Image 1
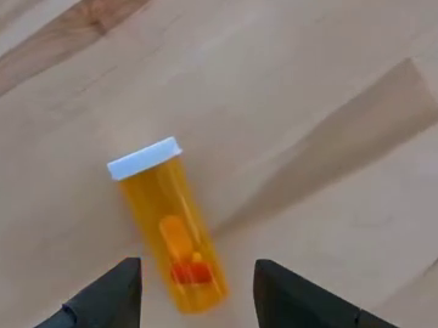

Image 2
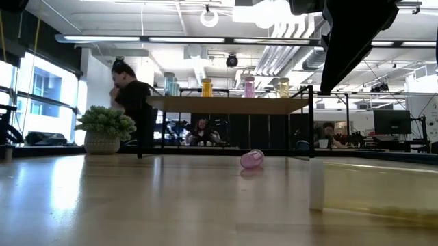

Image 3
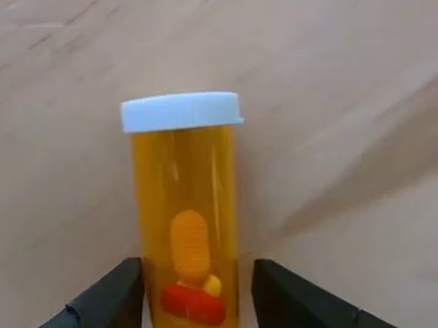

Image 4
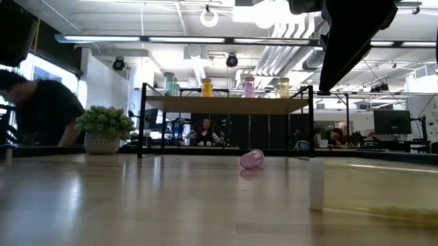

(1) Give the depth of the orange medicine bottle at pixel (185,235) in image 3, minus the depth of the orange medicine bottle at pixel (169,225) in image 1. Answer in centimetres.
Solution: -5.9
